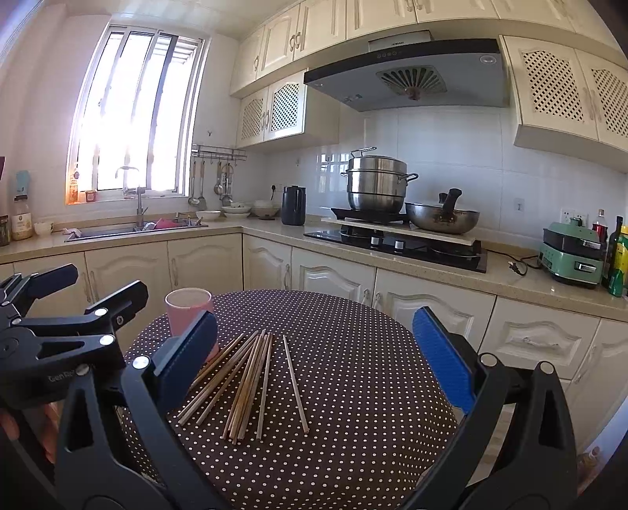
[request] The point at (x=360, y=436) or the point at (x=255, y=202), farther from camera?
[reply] point at (x=255, y=202)
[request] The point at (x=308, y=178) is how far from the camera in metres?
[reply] 1.76
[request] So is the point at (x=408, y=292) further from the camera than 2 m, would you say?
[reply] No.
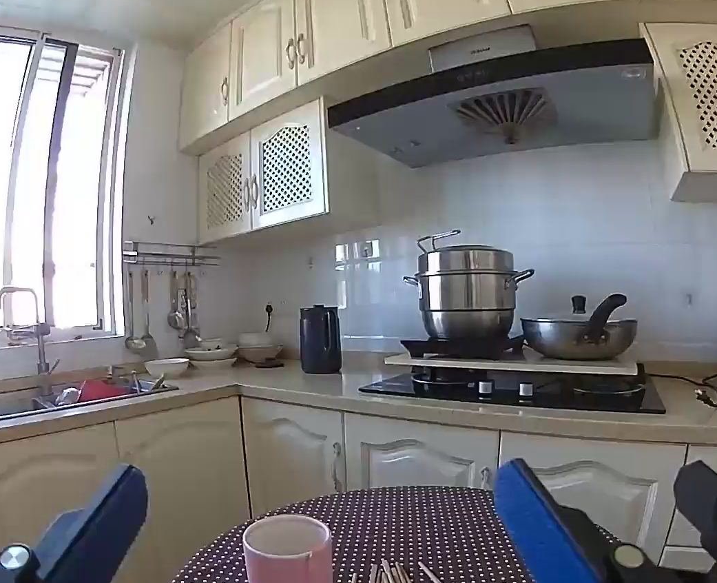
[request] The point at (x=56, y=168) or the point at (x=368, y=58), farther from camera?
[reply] point at (x=56, y=168)
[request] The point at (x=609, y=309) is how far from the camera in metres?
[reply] 0.72
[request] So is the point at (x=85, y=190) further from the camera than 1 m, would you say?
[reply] Yes.
